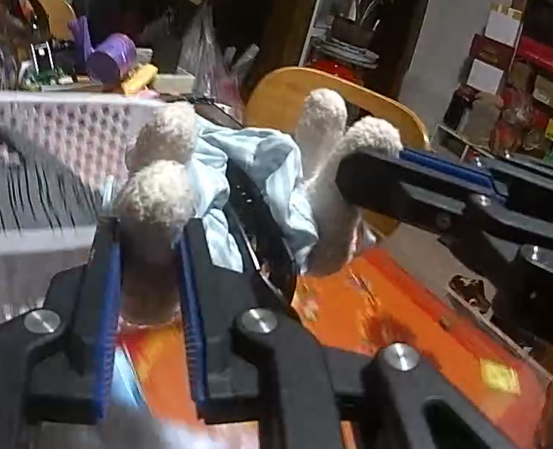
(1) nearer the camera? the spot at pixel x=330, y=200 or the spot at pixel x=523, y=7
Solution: The spot at pixel x=330, y=200
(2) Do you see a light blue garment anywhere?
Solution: Yep
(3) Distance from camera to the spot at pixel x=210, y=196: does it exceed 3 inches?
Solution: Yep
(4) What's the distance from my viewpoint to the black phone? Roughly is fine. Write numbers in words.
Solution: Not found
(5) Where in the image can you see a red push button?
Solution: Can't see any red push button
